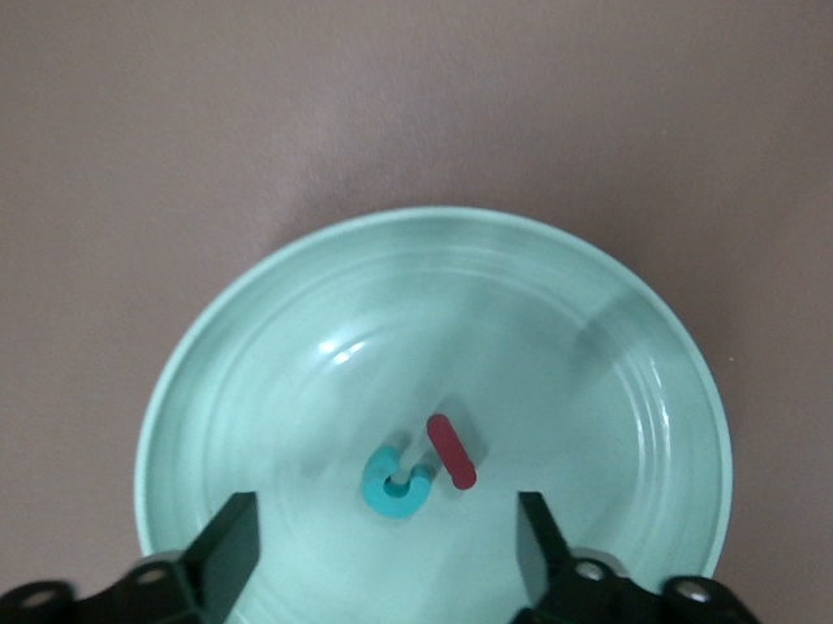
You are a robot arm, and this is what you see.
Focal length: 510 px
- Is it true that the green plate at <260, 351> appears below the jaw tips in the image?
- no
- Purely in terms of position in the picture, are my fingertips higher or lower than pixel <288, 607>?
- higher
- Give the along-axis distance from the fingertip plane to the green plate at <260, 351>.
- about 0.8 cm
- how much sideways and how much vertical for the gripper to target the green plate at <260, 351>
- left by 4.3 cm, up by 5.0 cm
